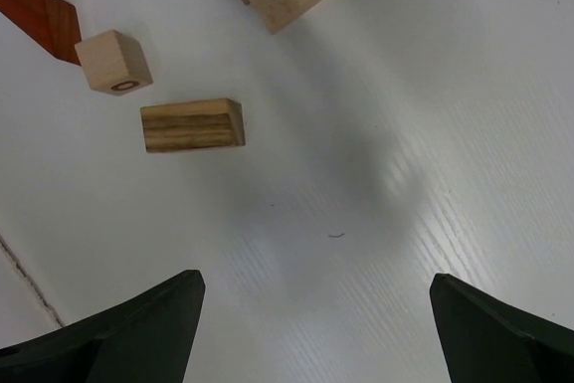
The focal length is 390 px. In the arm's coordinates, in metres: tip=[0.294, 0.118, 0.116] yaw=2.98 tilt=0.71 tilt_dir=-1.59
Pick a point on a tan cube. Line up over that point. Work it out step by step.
Tan cube: pixel (112, 61)
Spot straight below the gripper: (337, 232)
Error right in the picture ≈ -0.142 m
Error up in the picture ≈ 0.115 m
Picture right, in the arm's axes = (cos(yaw), sin(yaw)) = (cos(2.98), sin(2.98)) = (-0.987, 0.161)
Picture up, in the arm's axes = (-sin(yaw), cos(yaw)) = (-0.161, -0.987)
Move = error right × picture right + error up × picture up = -0.142 × (-0.987, 0.161) + 0.115 × (-0.161, -0.987) = (0.122, -0.136) m
Goal = tip + move = (0.294, 0.118) + (0.122, -0.136) = (0.416, -0.018) m
Distance to move = √(0.122² + (-0.136)²) = 0.183 m
Lined up before the move (within 0.02 m)? 0.183 ≥ 0.02, so no
